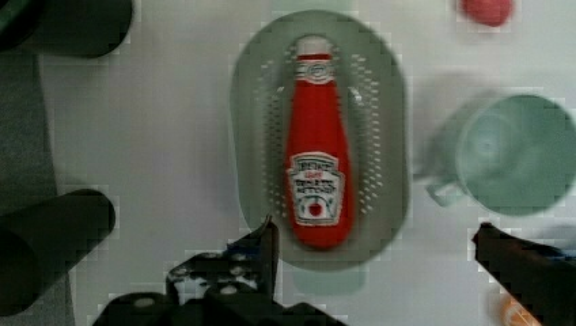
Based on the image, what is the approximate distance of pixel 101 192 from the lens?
0.435m

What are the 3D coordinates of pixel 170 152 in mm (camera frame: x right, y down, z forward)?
(-132, -6, 449)

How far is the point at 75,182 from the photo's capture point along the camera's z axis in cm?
43.6

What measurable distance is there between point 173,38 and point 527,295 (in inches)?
16.42

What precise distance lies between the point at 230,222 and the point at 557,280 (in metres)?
0.346

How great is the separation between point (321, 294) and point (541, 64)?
1.082 ft

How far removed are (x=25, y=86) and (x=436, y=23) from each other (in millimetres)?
436

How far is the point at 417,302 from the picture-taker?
1.404 ft

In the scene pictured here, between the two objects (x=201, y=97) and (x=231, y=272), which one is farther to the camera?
(x=201, y=97)

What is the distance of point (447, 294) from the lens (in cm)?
43.0

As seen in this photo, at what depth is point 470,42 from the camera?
440mm

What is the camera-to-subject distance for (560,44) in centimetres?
43.9

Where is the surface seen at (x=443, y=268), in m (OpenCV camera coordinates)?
(0.154, 0.113, 0.432)

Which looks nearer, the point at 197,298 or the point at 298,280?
the point at 197,298

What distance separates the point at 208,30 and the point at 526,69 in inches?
13.28

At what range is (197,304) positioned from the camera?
4.10 inches

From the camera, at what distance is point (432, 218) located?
434mm

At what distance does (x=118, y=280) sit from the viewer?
1.418ft

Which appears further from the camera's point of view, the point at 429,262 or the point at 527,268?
the point at 429,262

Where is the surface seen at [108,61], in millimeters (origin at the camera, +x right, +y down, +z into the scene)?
(-198, -103, 449)
